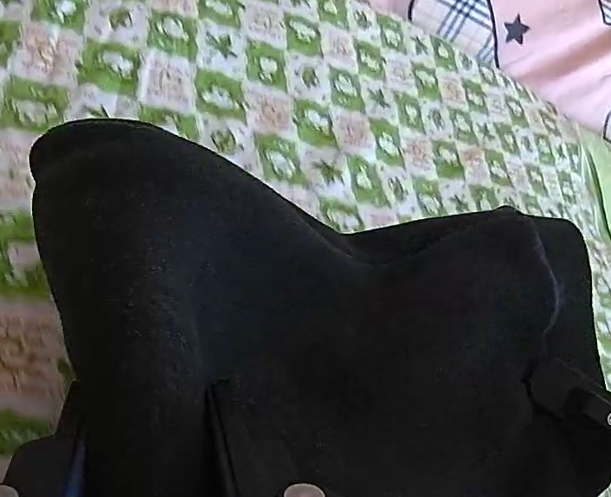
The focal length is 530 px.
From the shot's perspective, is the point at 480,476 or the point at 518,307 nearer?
the point at 480,476

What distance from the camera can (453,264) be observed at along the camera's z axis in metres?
0.201

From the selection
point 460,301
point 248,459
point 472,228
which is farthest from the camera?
point 472,228

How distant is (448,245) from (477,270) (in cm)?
1.7

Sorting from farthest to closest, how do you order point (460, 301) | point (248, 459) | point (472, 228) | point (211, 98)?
point (211, 98) > point (472, 228) > point (460, 301) > point (248, 459)

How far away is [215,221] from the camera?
140 millimetres

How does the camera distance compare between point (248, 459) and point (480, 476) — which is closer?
point (248, 459)

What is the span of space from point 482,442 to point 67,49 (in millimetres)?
288

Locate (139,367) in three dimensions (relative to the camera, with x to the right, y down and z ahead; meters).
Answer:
(-0.034, 0.025, 0.107)

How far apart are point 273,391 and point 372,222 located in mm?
238

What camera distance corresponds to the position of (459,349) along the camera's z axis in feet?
0.569

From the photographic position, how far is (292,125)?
14.60 inches

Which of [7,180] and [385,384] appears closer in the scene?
[385,384]

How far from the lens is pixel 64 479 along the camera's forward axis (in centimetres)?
7.5

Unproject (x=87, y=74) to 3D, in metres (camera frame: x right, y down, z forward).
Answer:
(-0.119, -0.101, 0.274)

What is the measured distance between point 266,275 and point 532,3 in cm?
63.2

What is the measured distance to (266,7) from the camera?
0.408 meters

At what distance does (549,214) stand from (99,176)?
19.87 inches

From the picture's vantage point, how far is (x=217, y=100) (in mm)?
334

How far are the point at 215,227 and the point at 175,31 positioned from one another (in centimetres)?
25.0

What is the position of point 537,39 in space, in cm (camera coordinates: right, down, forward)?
(33.1, -27.0, 63.6)

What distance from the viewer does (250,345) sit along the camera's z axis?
138 mm

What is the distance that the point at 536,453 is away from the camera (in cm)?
16.8
